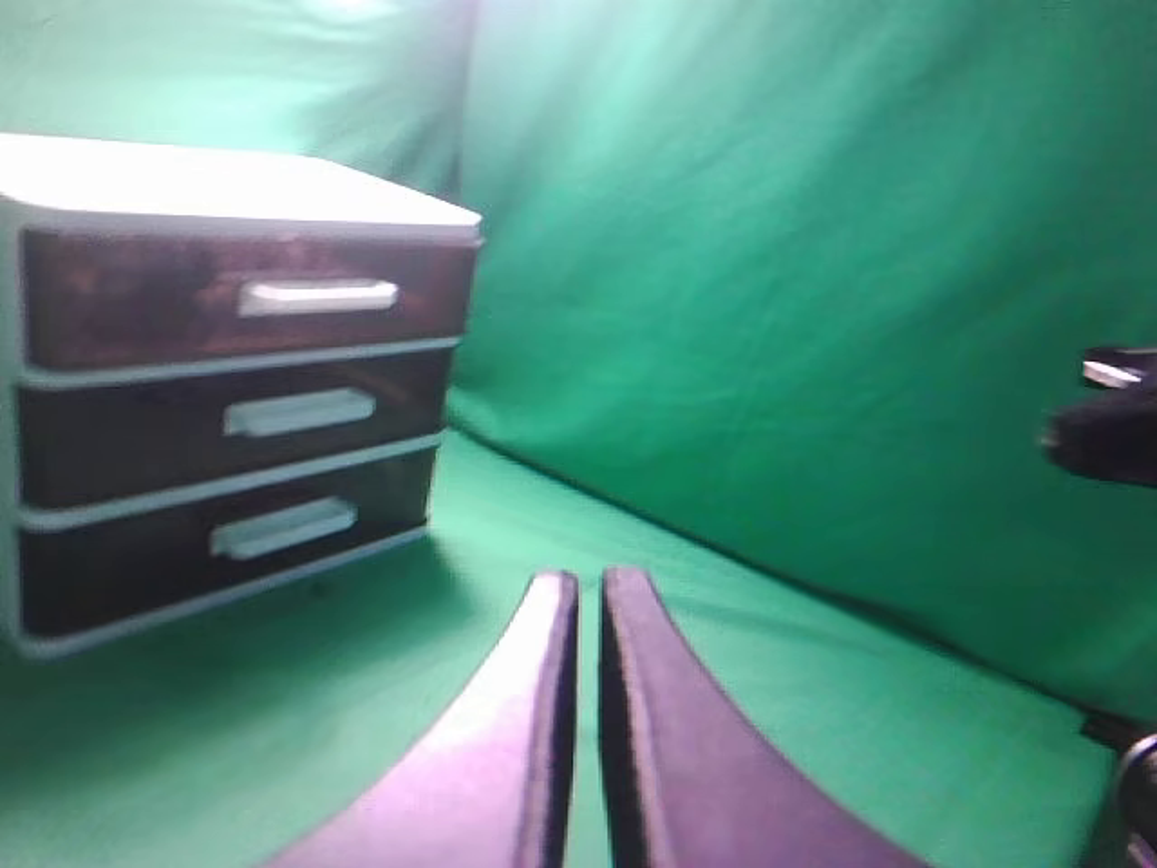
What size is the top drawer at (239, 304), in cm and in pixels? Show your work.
Real size ≈ 31.4 cm
Edge pixels: (24, 299), (465, 311)
Size in pixels = √((465 − 24)² + (311 − 299)²) = 441 px
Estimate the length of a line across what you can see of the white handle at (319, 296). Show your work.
Real size ≈ 10.9 cm
Edge pixels: (239, 298), (398, 295)
Size in pixels = √((398 − 239)² + (298 − 295)²) = 159 px
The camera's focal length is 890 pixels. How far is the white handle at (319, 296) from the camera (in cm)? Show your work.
Distance = focal length × real size ÷ size in pixels = 890 × 10.9 ÷ 159 = 61.0 cm
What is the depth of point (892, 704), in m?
0.69
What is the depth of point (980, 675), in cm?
75.9
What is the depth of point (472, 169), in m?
0.94
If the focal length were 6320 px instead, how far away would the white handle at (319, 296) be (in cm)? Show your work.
Distance = focal length × real size ÷ size in pixels = 6320 × 10.9 ÷ 159 = 433.3 cm
